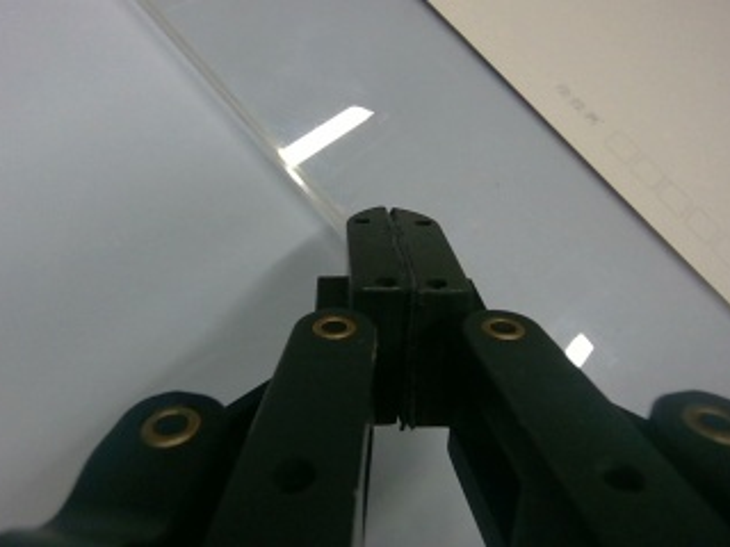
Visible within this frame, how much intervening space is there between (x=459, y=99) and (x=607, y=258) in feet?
0.19

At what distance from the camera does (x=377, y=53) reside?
5.35 inches

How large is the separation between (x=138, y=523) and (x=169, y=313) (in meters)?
0.06

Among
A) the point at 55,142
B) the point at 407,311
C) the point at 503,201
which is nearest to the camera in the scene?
the point at 407,311

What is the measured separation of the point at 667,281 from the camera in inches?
5.20

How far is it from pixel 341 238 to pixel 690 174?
113 millimetres

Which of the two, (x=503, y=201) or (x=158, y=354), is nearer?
(x=158, y=354)

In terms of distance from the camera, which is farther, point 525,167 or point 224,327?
point 525,167

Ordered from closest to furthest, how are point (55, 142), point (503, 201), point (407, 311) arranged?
point (407, 311) < point (55, 142) < point (503, 201)

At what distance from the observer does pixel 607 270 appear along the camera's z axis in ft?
0.42

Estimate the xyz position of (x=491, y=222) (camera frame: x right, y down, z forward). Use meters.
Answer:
(0.032, -0.013, 0.123)

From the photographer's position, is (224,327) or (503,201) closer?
(224,327)

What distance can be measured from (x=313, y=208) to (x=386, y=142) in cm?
2.8

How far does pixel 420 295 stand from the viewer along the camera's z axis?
0.08m

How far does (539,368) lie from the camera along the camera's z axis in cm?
6.5

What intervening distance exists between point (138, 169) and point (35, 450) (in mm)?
58

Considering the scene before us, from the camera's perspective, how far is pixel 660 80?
163 mm

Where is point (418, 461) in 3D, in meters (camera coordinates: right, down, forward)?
(0.010, 0.036, 0.095)

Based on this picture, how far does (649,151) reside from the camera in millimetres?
148

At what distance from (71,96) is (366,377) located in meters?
0.10

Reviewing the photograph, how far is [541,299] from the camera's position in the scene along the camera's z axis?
119 mm

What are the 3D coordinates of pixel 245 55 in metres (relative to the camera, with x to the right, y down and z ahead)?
(-0.030, -0.055, 0.124)

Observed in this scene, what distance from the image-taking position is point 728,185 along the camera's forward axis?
0.501 feet
